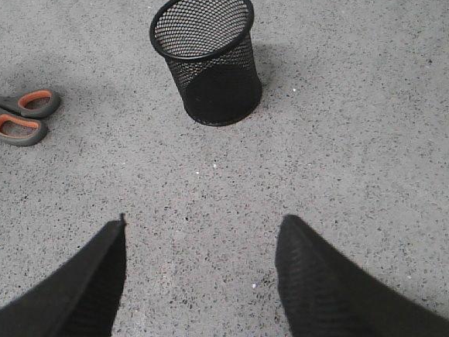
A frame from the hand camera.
the scissors sideways correction:
22.8 centimetres left
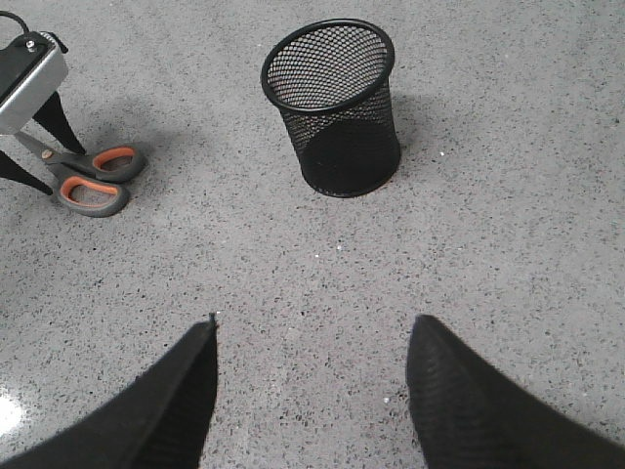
the scissors sideways correction:
21.8 centimetres left
